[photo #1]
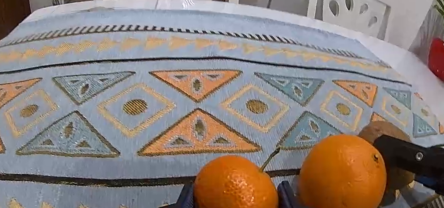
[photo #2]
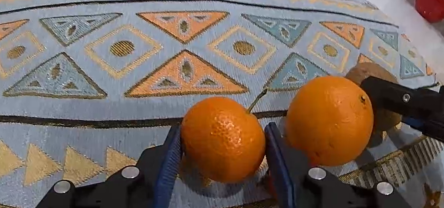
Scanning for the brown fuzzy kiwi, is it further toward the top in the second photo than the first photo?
Yes.
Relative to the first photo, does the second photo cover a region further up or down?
Down.
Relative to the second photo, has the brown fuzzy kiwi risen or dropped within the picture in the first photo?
Dropped.
